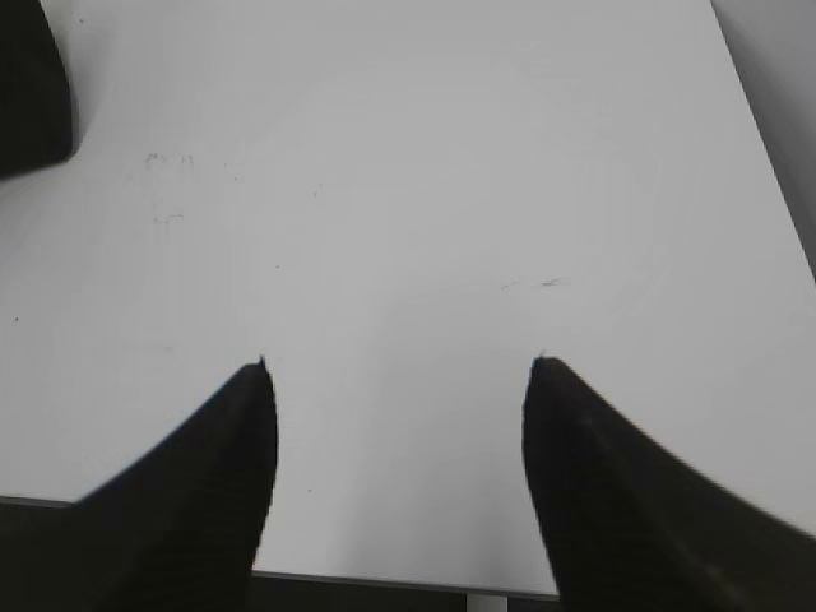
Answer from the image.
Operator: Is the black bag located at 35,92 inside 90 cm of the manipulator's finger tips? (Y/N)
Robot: Y
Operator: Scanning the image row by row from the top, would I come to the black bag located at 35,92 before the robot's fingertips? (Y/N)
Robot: Y
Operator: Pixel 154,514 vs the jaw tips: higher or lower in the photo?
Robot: lower
